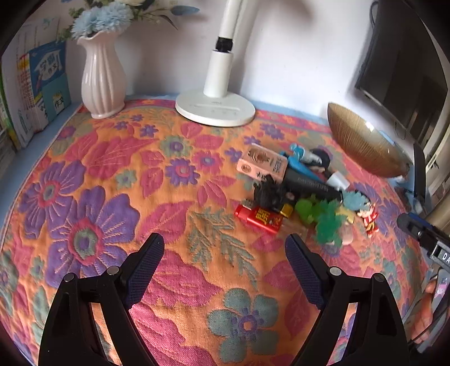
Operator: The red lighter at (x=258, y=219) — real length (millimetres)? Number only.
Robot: 46
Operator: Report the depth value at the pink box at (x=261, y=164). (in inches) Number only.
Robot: 7.6
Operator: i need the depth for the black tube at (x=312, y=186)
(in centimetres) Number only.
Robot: 18.0
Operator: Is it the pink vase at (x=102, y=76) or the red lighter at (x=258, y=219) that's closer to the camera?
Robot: red lighter
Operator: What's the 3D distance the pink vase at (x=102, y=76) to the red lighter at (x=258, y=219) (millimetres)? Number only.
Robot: 314
